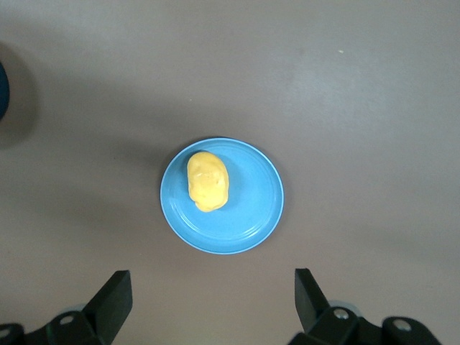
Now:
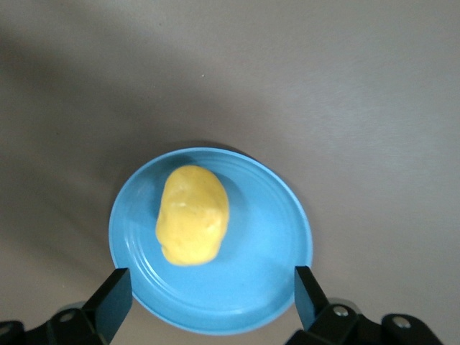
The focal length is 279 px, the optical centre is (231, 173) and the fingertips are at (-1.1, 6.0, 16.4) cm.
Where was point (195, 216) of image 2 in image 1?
[209, 178]
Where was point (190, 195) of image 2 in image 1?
[203, 168]
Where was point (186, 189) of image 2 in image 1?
[200, 165]
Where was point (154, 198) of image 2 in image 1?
[182, 180]
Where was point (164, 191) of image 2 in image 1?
[188, 171]
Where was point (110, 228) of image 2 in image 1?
[162, 203]
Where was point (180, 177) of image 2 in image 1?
[194, 159]
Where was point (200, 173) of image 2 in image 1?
[205, 155]
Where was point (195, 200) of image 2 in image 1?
[206, 169]
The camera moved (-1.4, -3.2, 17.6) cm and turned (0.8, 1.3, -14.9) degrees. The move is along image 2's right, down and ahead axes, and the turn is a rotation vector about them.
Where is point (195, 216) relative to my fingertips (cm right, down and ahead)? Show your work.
Same point in image 1: (209, 178)
Lens distortion: small
With the camera's turn undone = (209, 178) rotated by (-0.8, -1.3, 14.9) degrees = (202, 175)
Shift in y = 175 − 216 = -41 px
Pixels from centre = 175 − 173 = 2 px
Depth = (focal length × move down − pixels from centre × move ahead) / shift = (279 × (-3.2) − 2 × 17.6) / (-41) = (-892.8 − 35.2) / (-41) = -928 / (-41) = 22.6 cm
Right of the camera = (x − centre x) × depth / focal length = (195 − 231) × 22.6 / 279 = -2.9 cm
Down from the camera = (y − centre y) × depth / focal length = (216 − 173) × 22.6 / 279 = 3.5 cm
Offset = (right, down, depth) − fingertips = (-2.9, 3.5, 22.6) − (-1.1, 6.0, 16.4) = (-1.8, -2.5, 6.2) cm
Would the fingertips close on that exact spot? no
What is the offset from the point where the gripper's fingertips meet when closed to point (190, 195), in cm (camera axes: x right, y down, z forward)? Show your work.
Same point in image 1: (203, 168)
Lens distortion: small
With the camera's turn undone = (203, 168) rotated by (-0.8, -1.3, 14.9) degrees = (198, 164)
Shift in y = 164 − 195 = -31 px
Pixels from centre = 164 − 173 = -9 px
Depth = (focal length × move down − pixels from centre × move ahead) / shift = (279 × (-3.2) − (-9) × 17.6) / (-31) = (-892.8 − (-158.4)) / (-31) = -734.4 / (-31) = 23.7 cm
Right of the camera = (x − centre x) × depth / focal length = (190 − 231) × 23.7 / 279 = -3.5 cm
Down from the camera = (y − centre y) × depth / focal length = (195 − 173) × 23.7 / 279 = 1.9 cm
Offset = (right, down, depth) − fingertips = (-3.5, 1.9, 23.7) − (-1.1, 6.0, 16.4) = (-2.4, -4.1, 7.3) cm
Would the fingertips close on that exact spot? no
